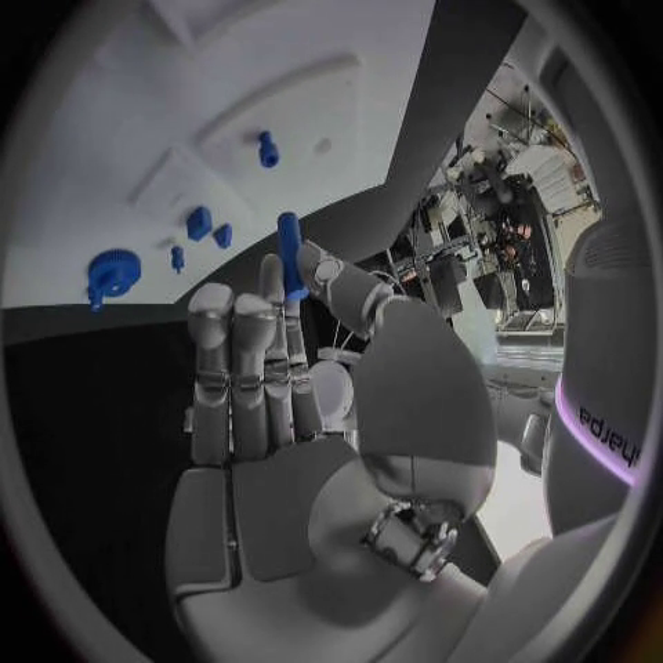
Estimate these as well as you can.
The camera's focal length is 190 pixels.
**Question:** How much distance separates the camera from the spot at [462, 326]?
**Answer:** From the viewpoint of this photo, the spot at [462, 326] is 308.9cm away.

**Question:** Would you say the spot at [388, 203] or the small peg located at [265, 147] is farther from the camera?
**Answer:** Measured from the camera, the farther of the spot at [388, 203] and the small peg located at [265, 147] is the spot at [388, 203].

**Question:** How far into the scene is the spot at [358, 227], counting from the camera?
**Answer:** In this image, the depth of the spot at [358, 227] is roughly 35.4cm.

